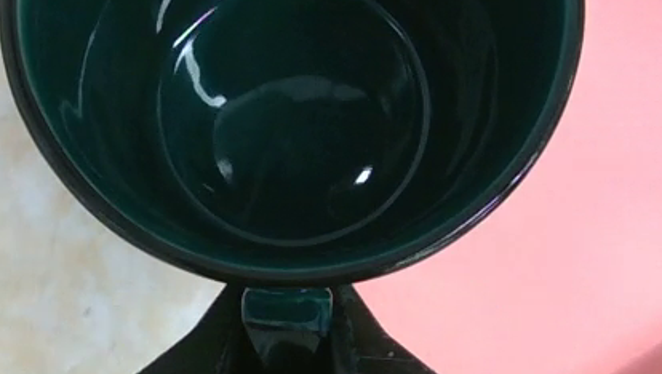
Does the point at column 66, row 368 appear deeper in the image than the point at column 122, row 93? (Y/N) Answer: Y
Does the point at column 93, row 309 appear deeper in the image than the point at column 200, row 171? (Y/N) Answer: Y
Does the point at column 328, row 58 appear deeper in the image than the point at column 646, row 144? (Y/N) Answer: N
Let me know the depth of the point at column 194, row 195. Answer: 0.154 metres
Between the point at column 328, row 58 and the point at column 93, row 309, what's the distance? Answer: 0.135 metres
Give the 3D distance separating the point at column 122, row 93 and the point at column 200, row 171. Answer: 0.029 metres
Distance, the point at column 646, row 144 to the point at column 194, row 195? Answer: 0.176 metres
